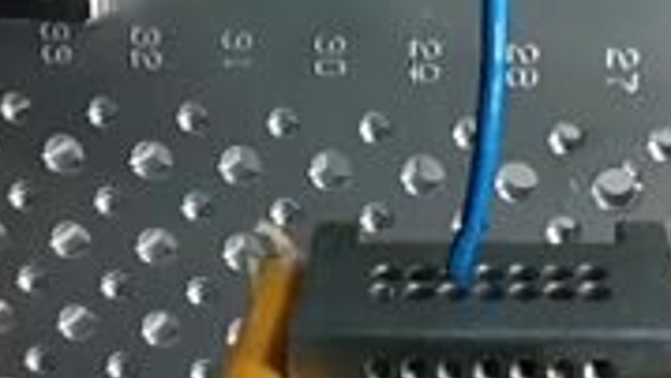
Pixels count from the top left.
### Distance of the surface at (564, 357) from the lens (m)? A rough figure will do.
0.11 metres

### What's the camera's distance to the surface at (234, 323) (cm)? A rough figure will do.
26 centimetres

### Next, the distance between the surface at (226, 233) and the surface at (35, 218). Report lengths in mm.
44 millimetres

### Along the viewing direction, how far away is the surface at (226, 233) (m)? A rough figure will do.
0.25 metres

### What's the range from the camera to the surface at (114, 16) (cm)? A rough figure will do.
24 centimetres

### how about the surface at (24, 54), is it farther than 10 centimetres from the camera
yes

